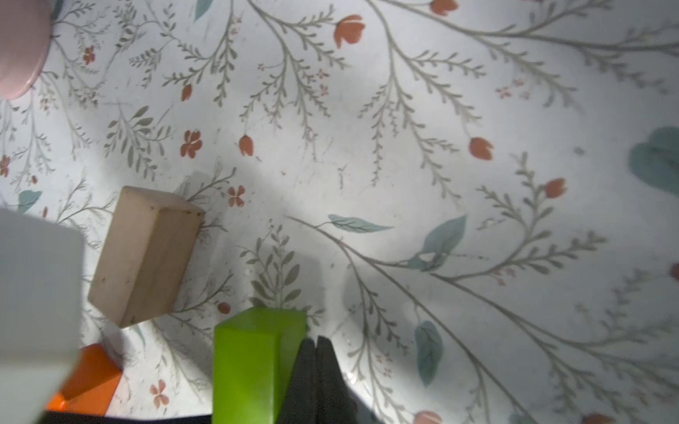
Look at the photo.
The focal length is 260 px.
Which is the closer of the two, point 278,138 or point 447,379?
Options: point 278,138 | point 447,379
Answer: point 447,379
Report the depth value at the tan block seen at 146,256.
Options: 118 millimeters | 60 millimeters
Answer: 118 millimeters
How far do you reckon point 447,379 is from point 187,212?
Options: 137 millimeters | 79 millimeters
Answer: 137 millimeters
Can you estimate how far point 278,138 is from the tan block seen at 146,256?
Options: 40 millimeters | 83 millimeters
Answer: 83 millimeters
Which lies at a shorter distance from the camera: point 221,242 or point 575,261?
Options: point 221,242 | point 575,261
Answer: point 575,261
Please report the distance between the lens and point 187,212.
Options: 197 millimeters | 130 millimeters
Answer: 130 millimeters
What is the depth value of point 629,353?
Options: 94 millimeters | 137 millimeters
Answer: 94 millimeters
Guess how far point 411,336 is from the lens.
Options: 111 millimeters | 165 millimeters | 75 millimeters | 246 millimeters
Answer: 111 millimeters
